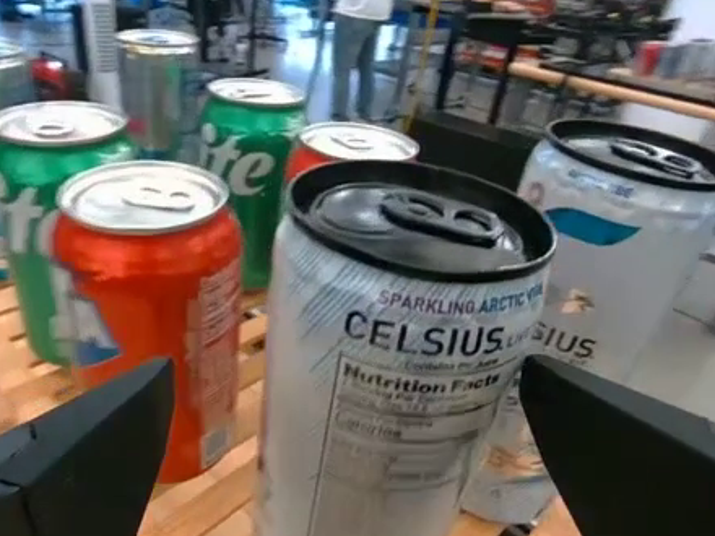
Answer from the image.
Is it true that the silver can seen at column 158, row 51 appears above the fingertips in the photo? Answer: Yes.
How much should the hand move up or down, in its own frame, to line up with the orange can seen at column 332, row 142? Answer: The up/down move of the end effector in its own frame that lines it up with the orange can seen at column 332, row 142 is 3.1 cm up.
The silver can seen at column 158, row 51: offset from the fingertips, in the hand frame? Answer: Travel 10.6 cm to the left, 7.7 cm up and 27.7 cm forward.
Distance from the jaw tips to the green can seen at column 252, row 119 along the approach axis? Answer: 20.5 cm in the pointing direction.
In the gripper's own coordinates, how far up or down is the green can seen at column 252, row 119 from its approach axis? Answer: The TCP, moving up or down in the gripper's own frame to center on the green can seen at column 252, row 119, needs to go 3.8 cm up.
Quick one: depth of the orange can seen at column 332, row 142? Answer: 25.0 cm from the camera.
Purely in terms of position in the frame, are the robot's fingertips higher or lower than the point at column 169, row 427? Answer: The robot's fingertips are higher in the frame.
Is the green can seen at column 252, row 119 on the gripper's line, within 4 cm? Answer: no
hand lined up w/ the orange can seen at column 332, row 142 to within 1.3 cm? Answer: no
